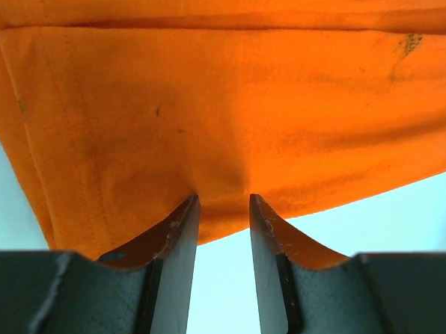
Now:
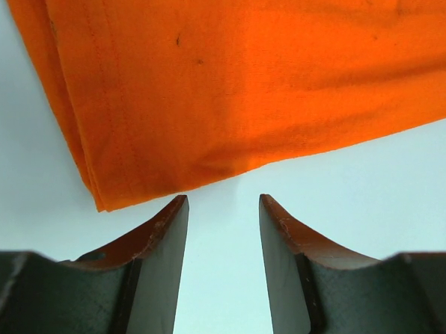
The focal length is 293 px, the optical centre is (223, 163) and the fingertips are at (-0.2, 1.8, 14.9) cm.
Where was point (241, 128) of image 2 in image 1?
[223, 193]
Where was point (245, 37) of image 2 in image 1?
[230, 107]
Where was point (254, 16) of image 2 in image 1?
[241, 87]
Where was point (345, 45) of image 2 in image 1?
[336, 111]
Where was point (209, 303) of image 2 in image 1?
out of view
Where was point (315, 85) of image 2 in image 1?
[305, 150]
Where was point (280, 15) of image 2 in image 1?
[269, 86]
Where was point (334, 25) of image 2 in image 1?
[325, 94]
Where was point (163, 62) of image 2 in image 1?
[140, 132]
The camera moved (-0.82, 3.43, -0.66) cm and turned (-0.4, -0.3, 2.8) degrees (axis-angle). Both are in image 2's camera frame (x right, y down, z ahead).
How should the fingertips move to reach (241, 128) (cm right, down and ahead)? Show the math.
In image 1: (223, 193)
Lens distortion: small
Corrected for the turn = (223, 193) rotated by (0.4, 0.3, -2.8) degrees = (226, 191)
Shift in y = 191 - 128 = 63 px
Pixels from centre = 191 - 163 = 28 px
Depth = (focal length · move down - pixels from centre · move ahead) / shift = (293 · 3.43 - 28 · (-0.66)) / 63 = (1004.99 - (-18.48)) / 63 = 1023.47 / 63 = 16.2 cm
Right of the camera = (x - centre x) · depth / focal length = (241 - 223) · 16.2 / 293 = 1.0 cm
Down from the camera = (y - centre y) · depth / focal length = (128 - 163) · 16.2 / 293 = -1.9 cm
Offset = (right, down, depth) - fingertips = (1.0, -1.9, 16.2) - (-0.2, 1.8, 14.9) = (1.2, -3.7, 1.3) cm
Between the fingers? no
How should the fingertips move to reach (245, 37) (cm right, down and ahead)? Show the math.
In image 1: (230, 107)
Lens distortion: small
Corrected for the turn = (230, 107) rotated by (0.4, 0.3, -2.8) degrees = (229, 105)
Shift in y = 105 - 37 = 68 px
Pixels from centre = 105 - 163 = -58 px
Depth = (focal length · move down - pixels from centre · move ahead) / shift = (293 · 3.43 - (-58) · (-0.66)) / 68 = (1004.99 - 38.28) / 68 = 966.71 / 68 = 14.2 cm
Right of the camera = (x - centre x) · depth / focal length = (245 - 223) · 14.2 / 293 = 1.1 cm
Down from the camera = (y - centre y) · depth / focal length = (37 - 163) · 14.2 / 293 = -6.1 cm
Offset = (right, down, depth) - fingertips = (1.1, -6.1, 14.2) - (-0.2, 1.8, 14.9) = (1.3, -7.9, -0.7) cm
Between the fingers? no
